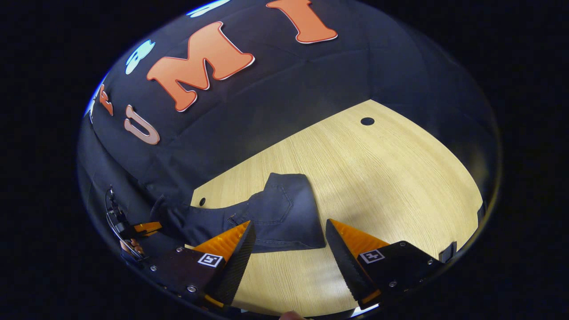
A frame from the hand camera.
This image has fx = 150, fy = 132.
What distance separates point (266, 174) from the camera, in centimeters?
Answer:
approx. 52.6 centimeters
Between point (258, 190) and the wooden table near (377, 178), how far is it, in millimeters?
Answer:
approx. 381 millimeters
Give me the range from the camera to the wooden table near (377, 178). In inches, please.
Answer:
approx. 12.0 inches
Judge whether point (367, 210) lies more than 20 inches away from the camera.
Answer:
no
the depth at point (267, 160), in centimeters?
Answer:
approx. 58.1 centimeters
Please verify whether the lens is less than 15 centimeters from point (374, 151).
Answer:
no
